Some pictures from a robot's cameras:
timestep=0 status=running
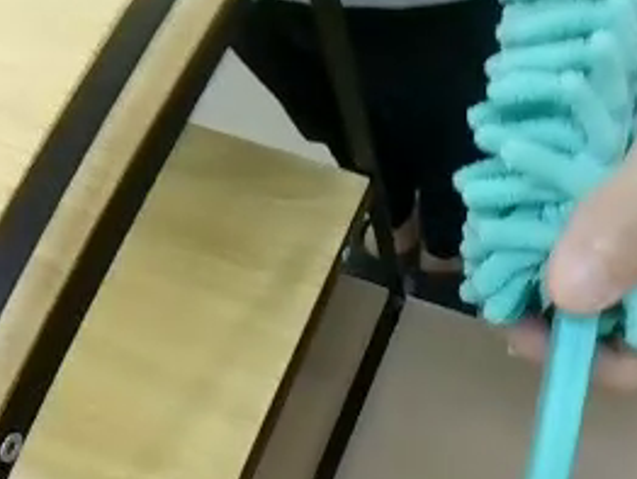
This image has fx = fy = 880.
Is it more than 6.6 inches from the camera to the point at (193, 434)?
yes
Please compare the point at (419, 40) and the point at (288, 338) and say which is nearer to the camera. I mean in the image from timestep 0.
The point at (288, 338) is closer to the camera.
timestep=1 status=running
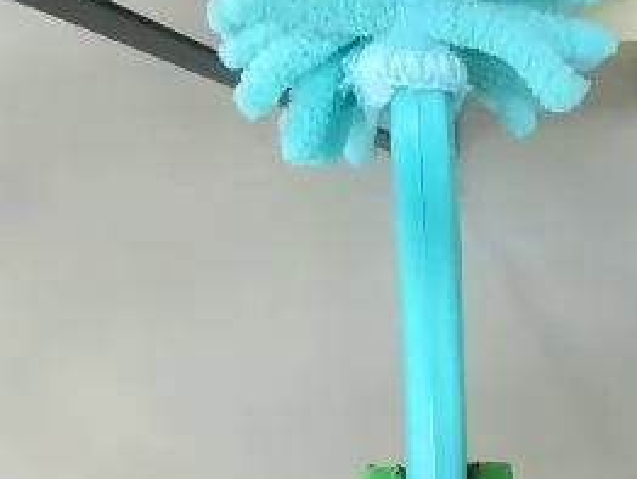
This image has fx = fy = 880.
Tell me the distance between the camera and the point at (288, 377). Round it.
About 16 inches from the camera.
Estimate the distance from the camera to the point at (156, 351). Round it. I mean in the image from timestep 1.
17 inches from the camera.
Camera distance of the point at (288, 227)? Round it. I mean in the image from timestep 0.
Somewhere near 15 inches.
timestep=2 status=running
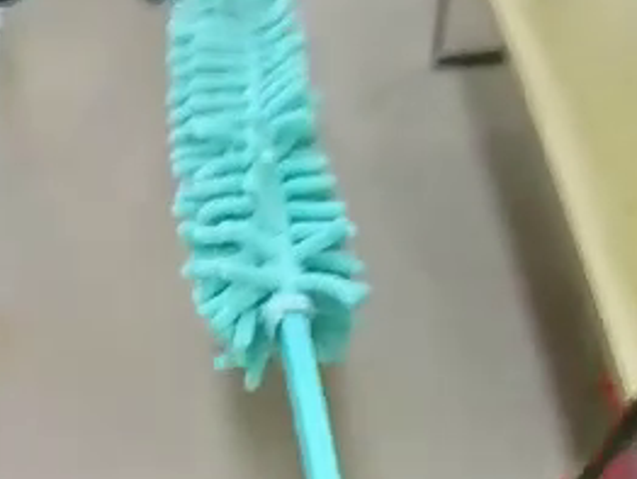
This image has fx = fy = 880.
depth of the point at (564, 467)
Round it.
It's about 22 inches away.
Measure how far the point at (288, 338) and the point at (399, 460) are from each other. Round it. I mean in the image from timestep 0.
I'd say 7 inches.
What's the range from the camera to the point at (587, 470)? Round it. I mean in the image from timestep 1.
Its depth is about 13 inches.
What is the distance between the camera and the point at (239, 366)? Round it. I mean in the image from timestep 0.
It's roughly 14 inches from the lens.
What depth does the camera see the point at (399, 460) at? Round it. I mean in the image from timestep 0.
Looks like 19 inches.
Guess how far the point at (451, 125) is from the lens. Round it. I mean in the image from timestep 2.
Around 28 inches.
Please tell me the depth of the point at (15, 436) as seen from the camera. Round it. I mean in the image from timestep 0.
Looks like 7 inches.
